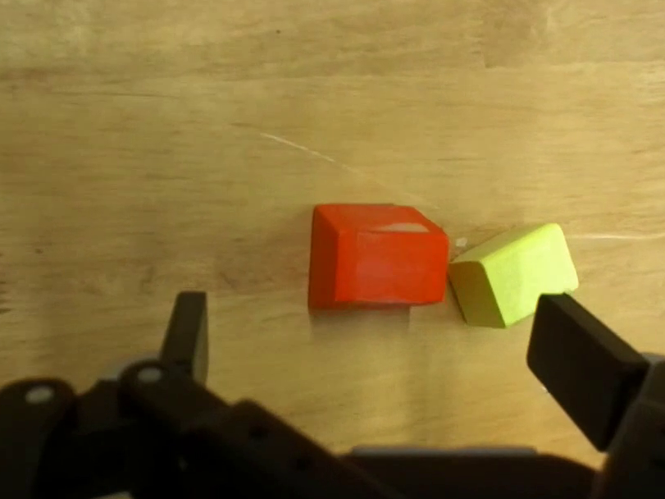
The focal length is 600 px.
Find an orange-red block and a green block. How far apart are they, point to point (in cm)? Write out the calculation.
Orange-red block: pixel (380, 246), depth ≈ 19.8 cm
Green block: pixel (518, 267), depth ≈ 21.5 cm
Offset in the image plane ≈ 5.3 cm
Depth offset = 21.5 − 19.8 = 1.7 cm
Distance = √(offset in the image plane² + depth offset²) = √(5.3² + 1.7²) = 5.6 cm
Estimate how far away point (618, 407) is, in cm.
12.6
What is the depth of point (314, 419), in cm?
23.6
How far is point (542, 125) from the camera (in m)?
0.24
